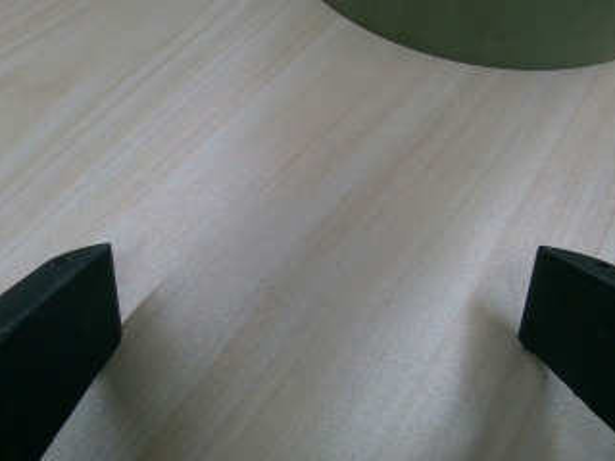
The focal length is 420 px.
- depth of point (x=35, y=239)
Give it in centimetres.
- I'd estimate 11 centimetres.
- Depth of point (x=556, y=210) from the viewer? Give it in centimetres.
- 12 centimetres, roughly.
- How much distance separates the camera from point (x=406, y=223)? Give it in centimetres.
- Close to 11 centimetres.
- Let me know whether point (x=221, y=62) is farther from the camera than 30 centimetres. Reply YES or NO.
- NO
